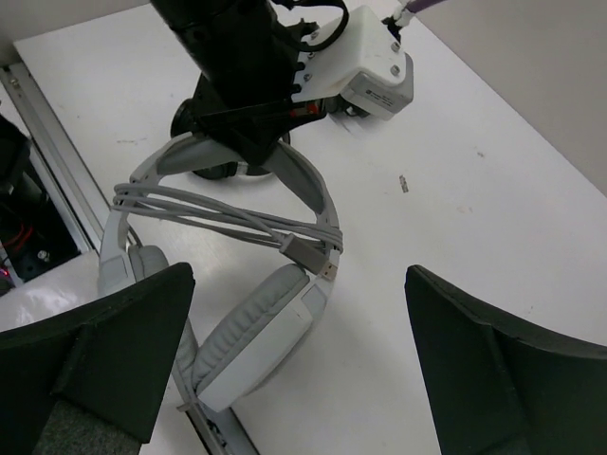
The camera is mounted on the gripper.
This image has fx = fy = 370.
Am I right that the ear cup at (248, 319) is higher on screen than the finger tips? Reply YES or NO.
NO
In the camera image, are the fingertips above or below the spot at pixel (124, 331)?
above
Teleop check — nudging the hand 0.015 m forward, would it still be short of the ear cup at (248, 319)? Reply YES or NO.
YES
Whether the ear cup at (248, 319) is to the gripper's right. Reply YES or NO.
NO
